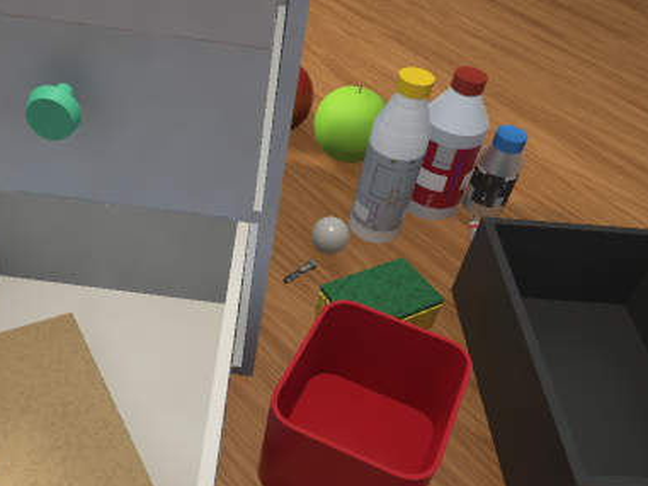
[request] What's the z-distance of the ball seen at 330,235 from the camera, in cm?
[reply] The ball seen at 330,235 sits about 64.4 cm away.
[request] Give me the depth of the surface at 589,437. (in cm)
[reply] 55.1 cm or so.
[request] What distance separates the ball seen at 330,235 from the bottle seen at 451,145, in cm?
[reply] Approximately 14.2 cm.
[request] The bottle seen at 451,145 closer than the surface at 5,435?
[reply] no
